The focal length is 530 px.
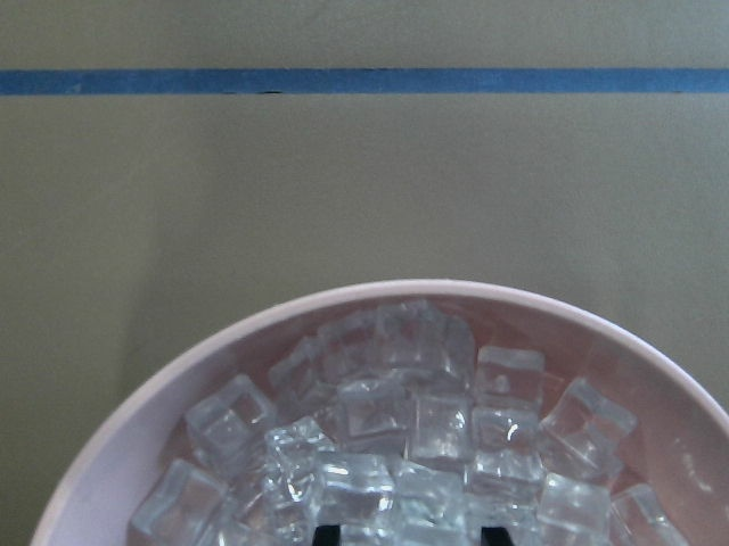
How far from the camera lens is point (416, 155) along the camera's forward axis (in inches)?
8.71

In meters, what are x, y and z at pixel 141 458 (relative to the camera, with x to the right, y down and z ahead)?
(-0.068, 0.057, 0.161)

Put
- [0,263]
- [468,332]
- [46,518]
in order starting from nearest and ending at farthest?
[46,518] < [468,332] < [0,263]

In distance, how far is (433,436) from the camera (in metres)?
0.17

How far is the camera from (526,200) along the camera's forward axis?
8.83 inches

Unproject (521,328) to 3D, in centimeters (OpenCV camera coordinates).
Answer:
(4.9, 1.8, 16.6)

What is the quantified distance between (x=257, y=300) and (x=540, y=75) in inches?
5.99

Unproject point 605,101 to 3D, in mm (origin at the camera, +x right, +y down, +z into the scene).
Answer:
(102, -72, 223)

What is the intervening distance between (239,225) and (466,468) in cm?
12.9

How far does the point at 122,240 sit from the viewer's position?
0.716 ft

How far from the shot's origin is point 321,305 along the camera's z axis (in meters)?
0.12

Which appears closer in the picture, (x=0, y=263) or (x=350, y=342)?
(x=350, y=342)

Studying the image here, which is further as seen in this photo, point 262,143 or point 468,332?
point 262,143

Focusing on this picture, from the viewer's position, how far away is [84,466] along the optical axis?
0.406ft

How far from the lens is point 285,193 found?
220 mm

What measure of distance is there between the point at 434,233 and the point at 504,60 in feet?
0.26

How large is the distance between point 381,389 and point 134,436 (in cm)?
7.4

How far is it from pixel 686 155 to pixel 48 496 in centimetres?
31.0

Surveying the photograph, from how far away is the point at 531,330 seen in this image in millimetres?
163

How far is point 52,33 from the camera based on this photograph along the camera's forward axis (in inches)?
8.33

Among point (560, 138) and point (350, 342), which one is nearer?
point (350, 342)

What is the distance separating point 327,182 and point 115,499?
0.14m

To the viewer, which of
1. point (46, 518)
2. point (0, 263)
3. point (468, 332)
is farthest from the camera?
point (0, 263)
